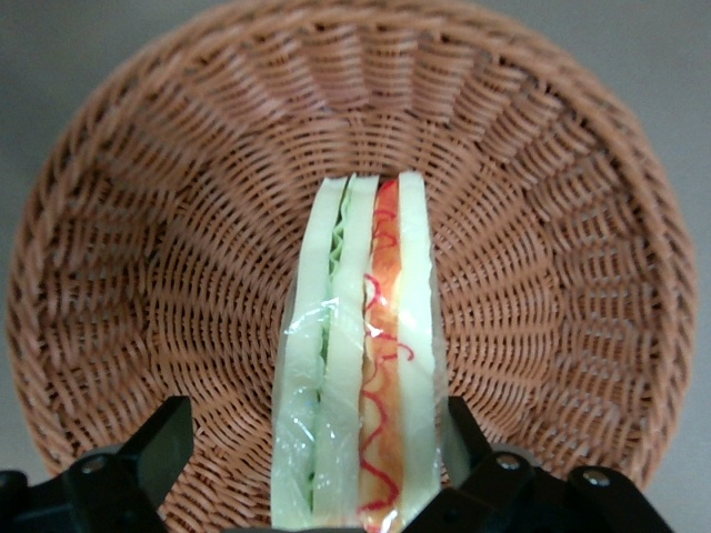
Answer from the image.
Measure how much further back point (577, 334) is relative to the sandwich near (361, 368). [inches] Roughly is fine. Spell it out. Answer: Three inches.
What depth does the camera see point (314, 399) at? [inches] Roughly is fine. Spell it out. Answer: Five inches.
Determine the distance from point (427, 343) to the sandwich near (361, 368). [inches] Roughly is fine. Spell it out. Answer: One inch.
